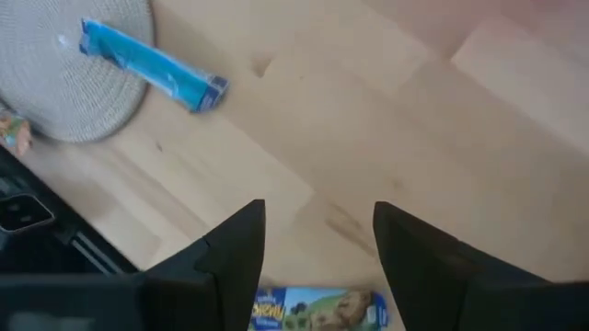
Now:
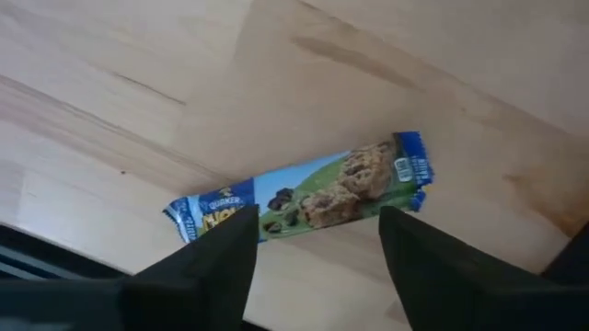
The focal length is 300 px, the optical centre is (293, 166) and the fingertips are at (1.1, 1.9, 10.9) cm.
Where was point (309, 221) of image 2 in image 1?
[311, 328]
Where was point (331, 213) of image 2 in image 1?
[325, 328]
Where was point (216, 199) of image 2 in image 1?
[262, 296]
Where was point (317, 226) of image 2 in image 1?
out of view
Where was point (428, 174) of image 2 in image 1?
[385, 321]
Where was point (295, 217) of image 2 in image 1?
[304, 323]
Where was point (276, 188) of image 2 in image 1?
[298, 300]
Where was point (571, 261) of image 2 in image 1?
out of view
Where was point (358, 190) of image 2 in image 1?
[343, 318]
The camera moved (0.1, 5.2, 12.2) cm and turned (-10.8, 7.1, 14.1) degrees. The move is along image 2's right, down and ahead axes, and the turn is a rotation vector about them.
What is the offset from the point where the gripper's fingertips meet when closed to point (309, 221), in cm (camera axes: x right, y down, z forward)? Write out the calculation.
Match in image 1: (311, 328)
Lens distortion: small, but there's too little parallax to triangulate reliably
Estimated depth: about 12.4 cm
Right of the camera = (x - centre x) * depth / focal length = (309 - 293) * 12.4 / 300 = 0.7 cm
Down from the camera = (y - centre y) * depth / focal length = (221 - 166) * 12.4 / 300 = 2.3 cm
Offset = (right, down, depth) - fingertips = (0.7, 2.3, 12.4) - (1.1, 1.9, 10.9) = (-0.4, 0.4, 1.5) cm
Between the fingers? maybe
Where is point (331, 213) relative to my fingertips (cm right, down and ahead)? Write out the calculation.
Match in image 1: (325, 328)
Lens distortion: too large to triangulate
Estimated depth: about 12.3 cm
Right of the camera = (x - centre x) * depth / focal length = (331 - 293) * 12.3 / 300 = 1.6 cm
Down from the camera = (y - centre y) * depth / focal length = (213 - 166) * 12.3 / 300 = 1.9 cm
Offset = (right, down, depth) - fingertips = (1.6, 1.9, 12.3) - (1.1, 1.9, 10.9) = (0.5, 0.0, 1.4) cm
Between the fingers? maybe
